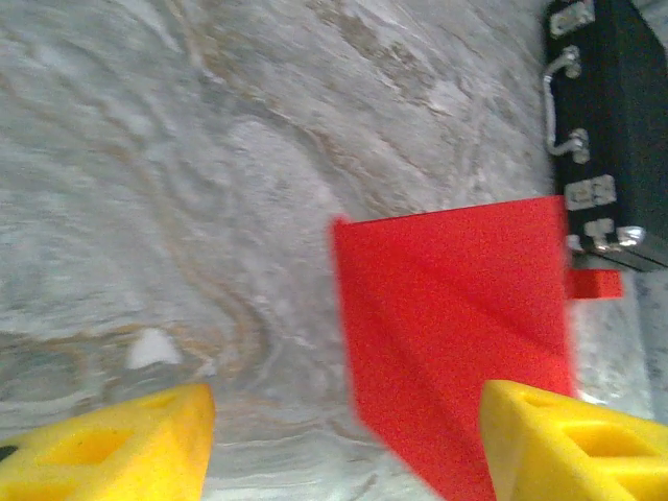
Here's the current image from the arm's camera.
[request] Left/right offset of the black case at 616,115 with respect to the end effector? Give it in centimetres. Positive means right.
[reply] 26
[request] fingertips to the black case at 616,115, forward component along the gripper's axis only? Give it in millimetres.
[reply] 335
